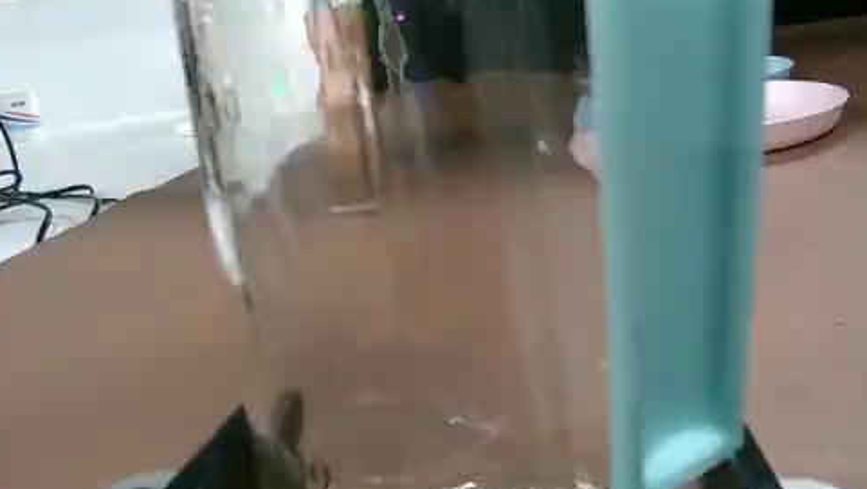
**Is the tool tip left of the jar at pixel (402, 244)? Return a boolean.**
False

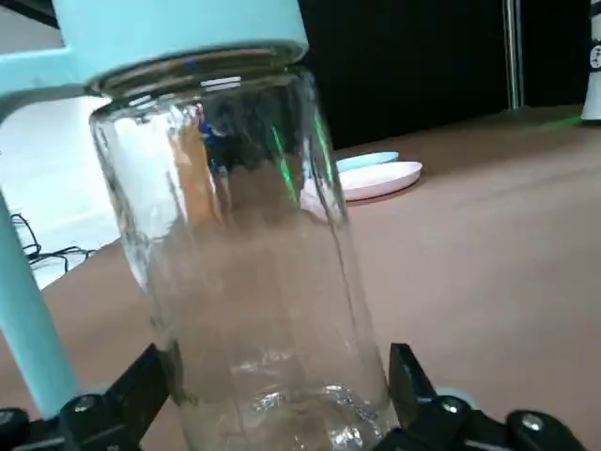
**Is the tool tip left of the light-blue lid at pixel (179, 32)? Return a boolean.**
False

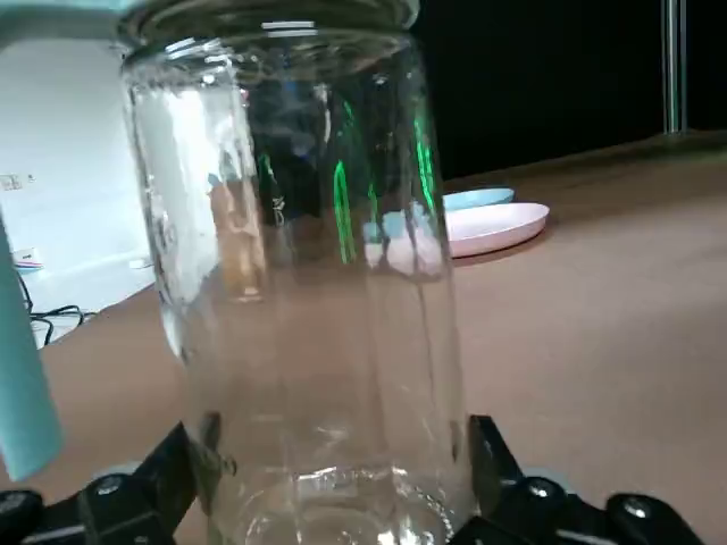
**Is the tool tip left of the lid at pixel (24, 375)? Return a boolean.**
False

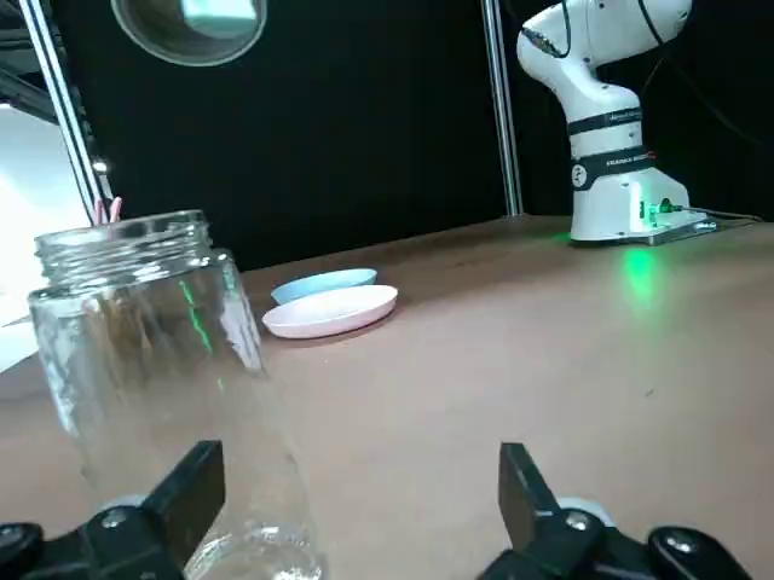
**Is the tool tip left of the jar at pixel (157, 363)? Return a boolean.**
False

